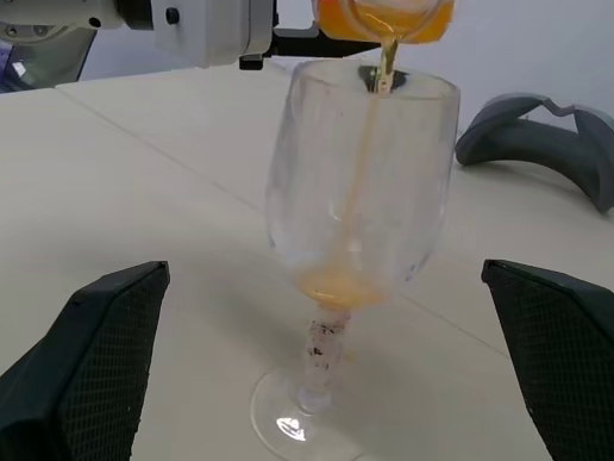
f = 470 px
Prompt: Given the surface at (534, 301) and the surface at (396, 444), return the one farther from the camera.
Response: surface at (396, 444)

Prompt: Give me the range from the camera to the surface at (545, 419). Use centimeters. Roughly is fine. Digits only.
Response: 8

Prompt: Find the depth of the surface at (230, 444). Use centimeters. Roughly is fine. Digits only.
Response: 23

Prompt: Who's closer to the camera, the surface at (511, 112) or the surface at (562, 413)?
Response: surface at (562, 413)

Prompt: Less than 90 centimeters between the lens and the surface at (506, 136)? True or false?
Response: True

